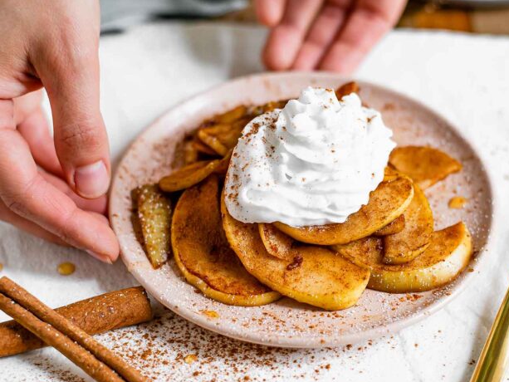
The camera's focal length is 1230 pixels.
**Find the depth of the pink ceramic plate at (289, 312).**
about 542 mm

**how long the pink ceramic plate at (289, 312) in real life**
about 181 mm

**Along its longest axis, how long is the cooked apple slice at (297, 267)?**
about 66 mm

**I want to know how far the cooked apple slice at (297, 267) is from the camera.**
about 546 mm

